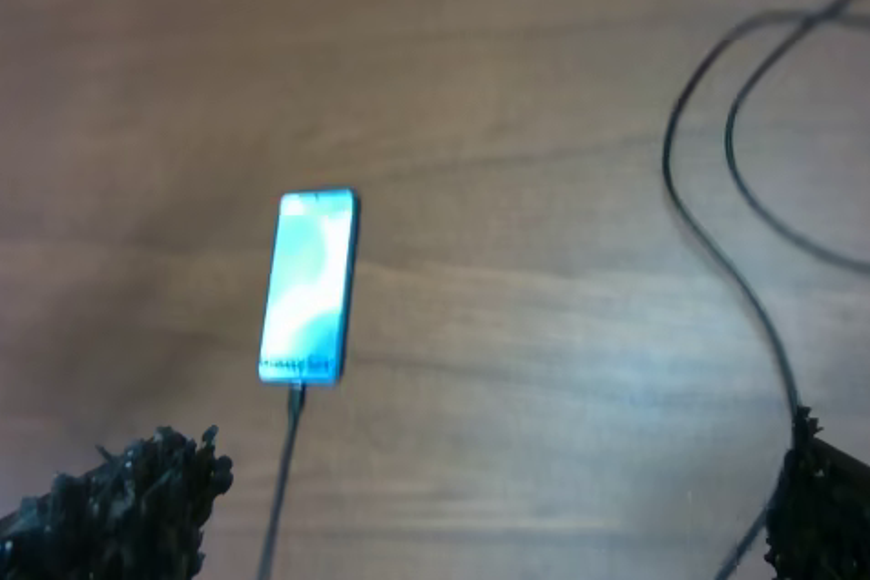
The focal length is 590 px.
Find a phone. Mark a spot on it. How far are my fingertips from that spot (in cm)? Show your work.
Where the fingertips would meet: at (497, 466), depth ≈ 9.5 cm
Phone: at (310, 279), depth ≈ 48.6 cm
Forward = object depth - fingertip depth = 48.6 - 9.5 = 39.1 cm
Right of the fingertips ≈ -15.4 cm
Down from the fingertips ≈ -0.9 cm
Distance = √(forward² + right² + down²) = √(39.1² + (-15.4)² + (-0.9)²) = 42.0 cm
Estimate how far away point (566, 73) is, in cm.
47.9
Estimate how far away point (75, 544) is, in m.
0.065
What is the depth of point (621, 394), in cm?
40.5
